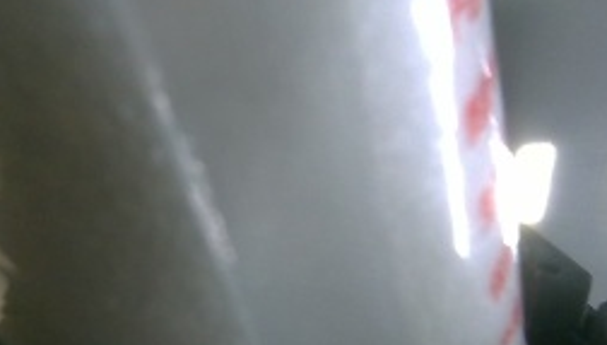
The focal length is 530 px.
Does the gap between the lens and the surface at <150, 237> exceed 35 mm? Yes.
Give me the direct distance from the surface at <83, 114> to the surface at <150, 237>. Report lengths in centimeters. 1.3
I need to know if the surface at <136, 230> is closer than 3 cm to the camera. No.
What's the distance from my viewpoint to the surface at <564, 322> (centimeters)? 8.2
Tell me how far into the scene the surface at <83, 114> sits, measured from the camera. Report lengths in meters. 0.042
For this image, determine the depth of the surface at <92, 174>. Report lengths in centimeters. 4.4
